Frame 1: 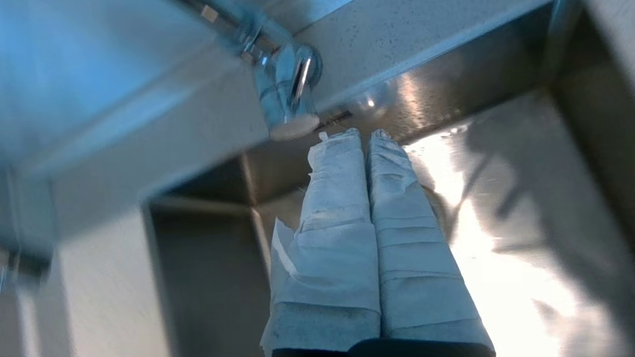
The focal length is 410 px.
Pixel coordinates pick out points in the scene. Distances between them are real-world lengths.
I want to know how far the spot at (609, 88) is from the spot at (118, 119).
about 22 inches
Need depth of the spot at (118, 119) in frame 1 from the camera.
about 22 inches
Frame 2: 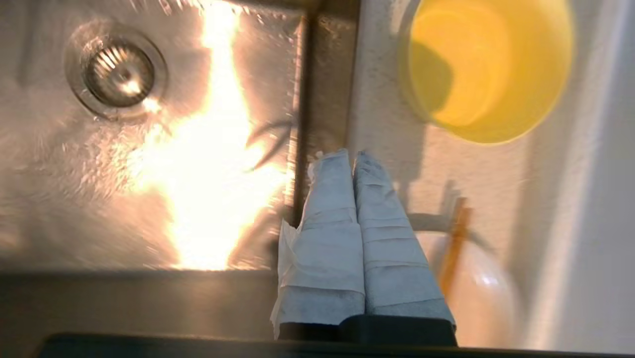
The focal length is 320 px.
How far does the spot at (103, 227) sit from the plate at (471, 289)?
about 18 inches
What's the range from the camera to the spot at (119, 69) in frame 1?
about 18 inches
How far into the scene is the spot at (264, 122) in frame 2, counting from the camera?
about 17 inches
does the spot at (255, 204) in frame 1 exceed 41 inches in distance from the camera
no
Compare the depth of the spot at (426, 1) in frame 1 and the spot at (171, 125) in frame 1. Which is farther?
the spot at (171, 125) in frame 1
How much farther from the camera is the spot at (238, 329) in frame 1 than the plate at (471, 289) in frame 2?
10 inches
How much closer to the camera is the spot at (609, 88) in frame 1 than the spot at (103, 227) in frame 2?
3 inches
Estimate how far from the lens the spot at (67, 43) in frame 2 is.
about 15 inches
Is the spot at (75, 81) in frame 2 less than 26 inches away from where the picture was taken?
yes
